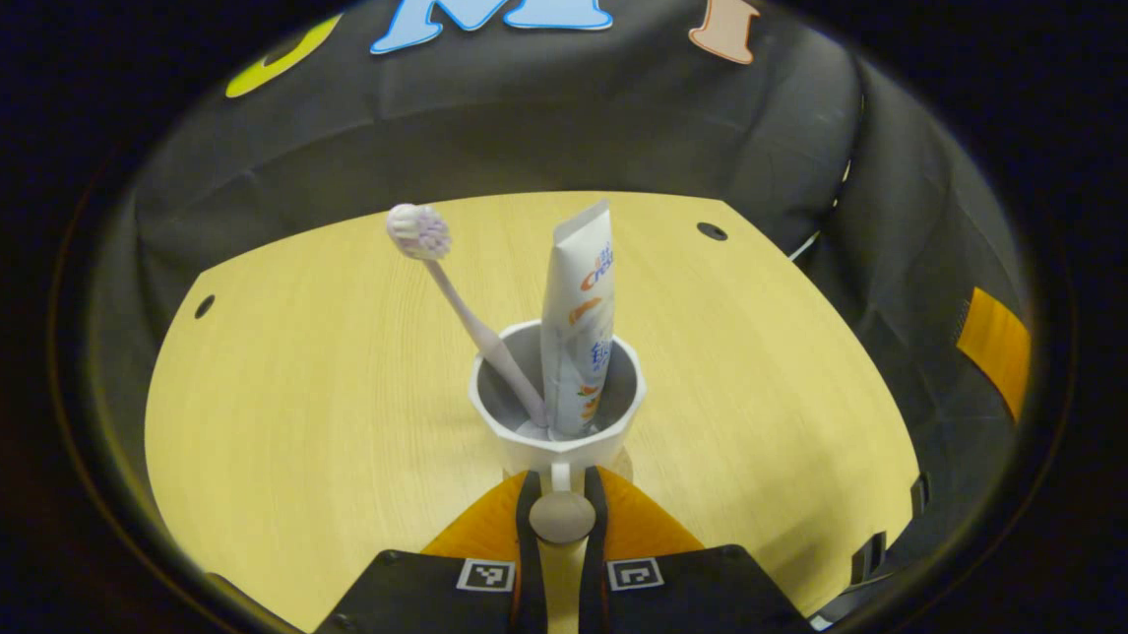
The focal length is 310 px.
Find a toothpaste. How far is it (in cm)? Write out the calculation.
Position in the image: (577, 321)
Opposite edges: (542, 317), (612, 321)
Size in the image = √((612 − 542)² + (321 − 317)²) = 70 px
Actual size ≈ 2.4 cm
Distance from the camera = focal length × actual size / size in the image = 310 × 2.4 / 70 = 10.6 cm
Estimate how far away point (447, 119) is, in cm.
33.9
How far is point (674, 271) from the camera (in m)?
0.387
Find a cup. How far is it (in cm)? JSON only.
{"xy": [546, 457], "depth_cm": 11.8}
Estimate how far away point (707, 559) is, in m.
0.060
